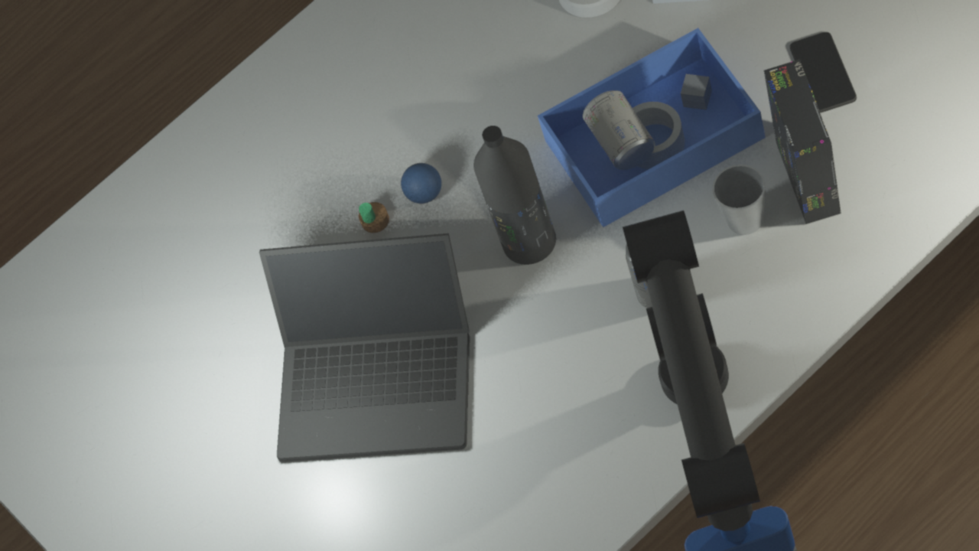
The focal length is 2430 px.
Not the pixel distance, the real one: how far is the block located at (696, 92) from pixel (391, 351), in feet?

2.1

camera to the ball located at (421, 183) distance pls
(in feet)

12.9

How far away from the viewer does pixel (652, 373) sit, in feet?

12.2

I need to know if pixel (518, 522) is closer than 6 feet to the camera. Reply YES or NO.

NO.

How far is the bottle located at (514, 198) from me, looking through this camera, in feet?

12.2

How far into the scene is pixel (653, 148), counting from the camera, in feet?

12.6

